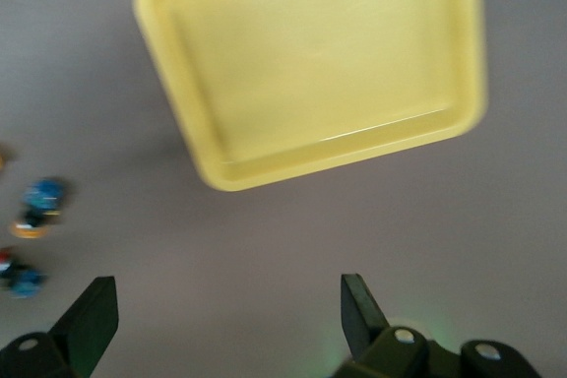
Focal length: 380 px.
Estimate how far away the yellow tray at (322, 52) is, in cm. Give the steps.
Actual span ≈ 35.4 cm
Opposite edges: (161, 81), (483, 0)
Apparent span = √((483 - 161)² + (81 - 0)²) = 332 px
Depth = focal length · actual span / apparent span = 380 · 35.4 / 332 = 40.5 cm
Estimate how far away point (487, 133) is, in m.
0.462
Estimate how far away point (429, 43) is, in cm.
42.0
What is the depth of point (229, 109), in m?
0.459
